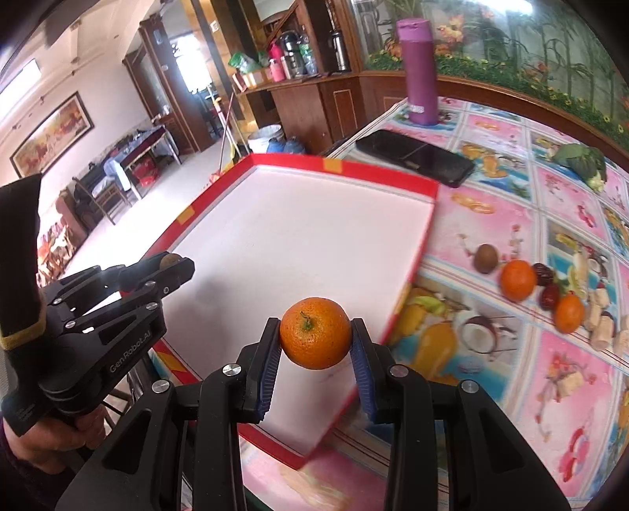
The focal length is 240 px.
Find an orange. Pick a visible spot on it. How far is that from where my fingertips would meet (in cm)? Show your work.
Where the fingertips would meet: pixel (314, 329), depth ≈ 12.9 cm
Orange: pixel (315, 333), depth ≈ 10.0 cm
Forward = object depth − fingertip depth = 10.0 − 12.9 = -2.9 cm
Right of the fingertips ≈ 0.0 cm
Down from the fingertips ≈ -0.6 cm
Total distance = √(forward² + right² + down²) = √((-2.9)² + 0.0² + (-0.6)²) = 3.0 cm
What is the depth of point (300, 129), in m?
1.470
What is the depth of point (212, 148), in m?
2.953
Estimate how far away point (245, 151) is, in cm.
204.7
